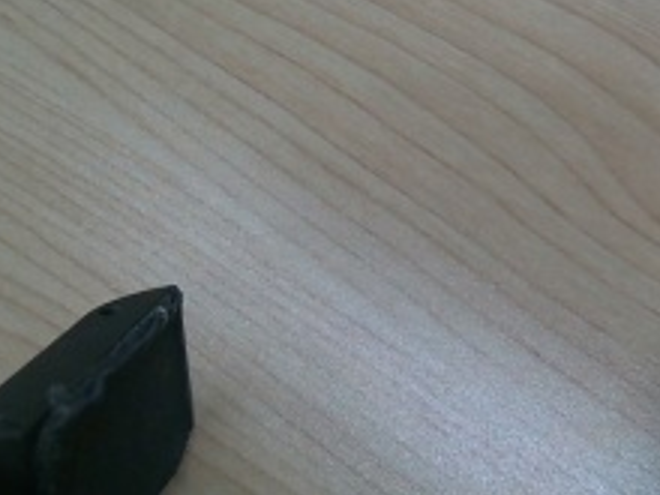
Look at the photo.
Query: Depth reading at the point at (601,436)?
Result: 9.4 cm
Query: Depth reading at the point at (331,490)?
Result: 9.5 cm
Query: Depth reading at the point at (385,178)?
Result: 12.3 cm
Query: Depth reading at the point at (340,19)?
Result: 14.6 cm
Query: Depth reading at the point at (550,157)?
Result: 12.1 cm
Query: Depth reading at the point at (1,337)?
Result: 11.5 cm
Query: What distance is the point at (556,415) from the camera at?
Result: 9.6 cm
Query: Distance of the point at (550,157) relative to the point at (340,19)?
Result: 5.7 cm
